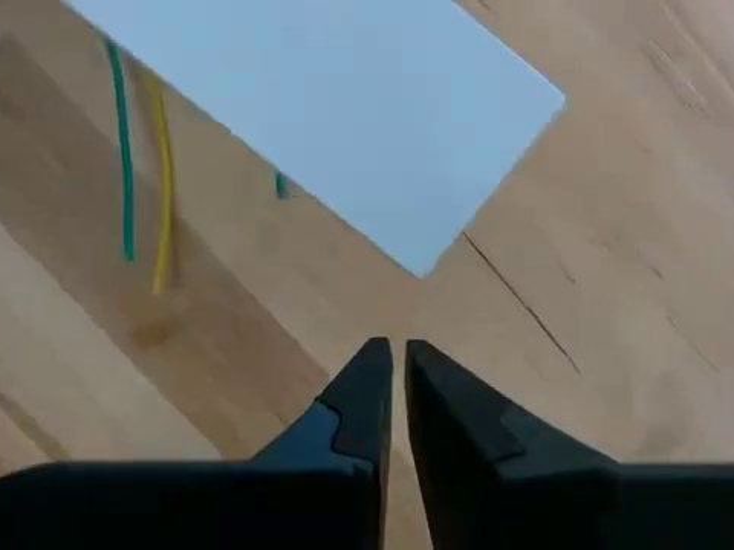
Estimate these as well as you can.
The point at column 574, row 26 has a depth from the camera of 15.1 centimetres.
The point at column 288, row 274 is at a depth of 15.6 centimetres.
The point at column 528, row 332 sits 16.0 centimetres from the camera.
